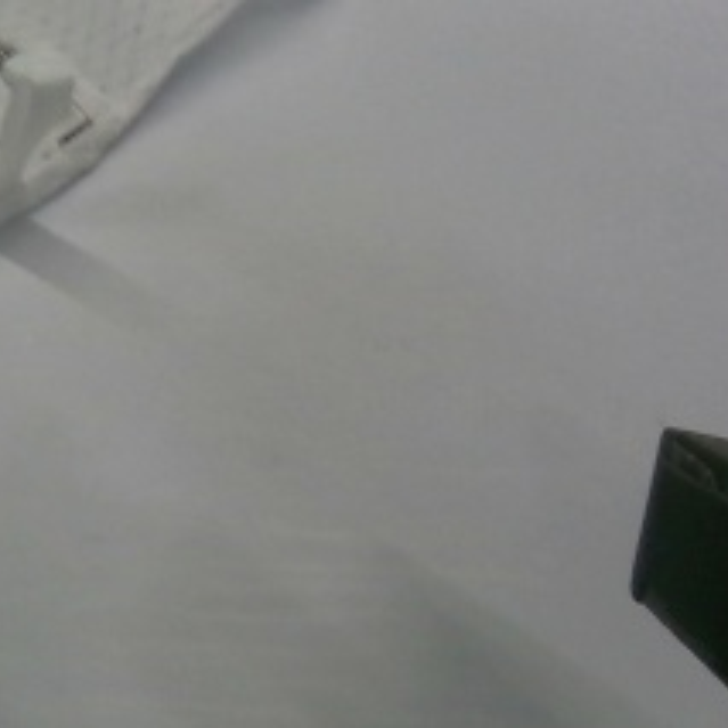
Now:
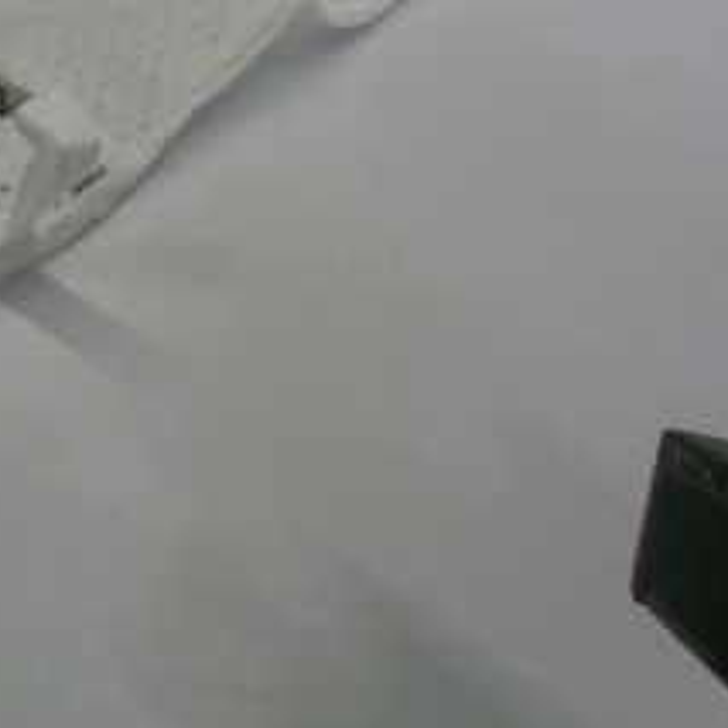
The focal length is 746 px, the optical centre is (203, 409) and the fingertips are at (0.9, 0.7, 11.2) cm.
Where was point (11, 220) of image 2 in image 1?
out of view
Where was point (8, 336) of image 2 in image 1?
[4, 284]
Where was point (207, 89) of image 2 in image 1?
[190, 37]
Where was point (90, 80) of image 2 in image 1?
[76, 35]
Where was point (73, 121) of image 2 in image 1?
[58, 73]
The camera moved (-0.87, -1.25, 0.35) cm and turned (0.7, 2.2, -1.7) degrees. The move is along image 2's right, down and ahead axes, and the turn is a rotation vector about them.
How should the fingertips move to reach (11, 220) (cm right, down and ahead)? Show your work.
In image 1: out of view, so can't triangulate
Estimated depth ≈ 16.6 cm
Right of the camera = (x - centre x) * depth / focal length = (11 - 203) * 16.6 / 746 = -4.3 cm
Down from the camera = (y - centre y) * depth / focal length = (220 - 409) * 16.6 / 746 = -4.2 cm
From the fingertips = (right, down, depth) - fingertips = (-4.3, -4.2, 16.6) - (0.9, 0.7, 11.2) = (-5.2, -4.9, 5.4) cm
Between the fingers? no
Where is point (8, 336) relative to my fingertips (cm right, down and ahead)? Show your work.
In image 1: (4, 284)
Lens distortion: small
Corrected for the turn = (4, 284) rotated by (-0.7, -2.2, 1.7) degrees = (-23, 286)
Parallax in y = 286 - 336 = -50 px
Pixels from centre = 286 - 409 = -123 px
Depth = (focal length * move down - pixels from centre * move ahead) / parallax = (746 * (-1.25) - (-123) * 0.35) / (-50) = (-932.5 - (-43.05)) / (-50) = -889.45 / (-50) = 17.8 cm
Right of the camera = (x - centre x) * depth / focal length = (8 - 203) * 17.8 / 746 = -4.7 cm
Down from the camera = (y - centre y) * depth / focal length = (336 - 409) * 17.8 / 746 = -1.7 cm
From the fingertips = (right, down, depth) - fingertips = (-4.7, -1.7, 17.8) - (0.9, 0.7, 11.2) = (-5.6, -2.4, 6.6) cm
Between the fingers? no
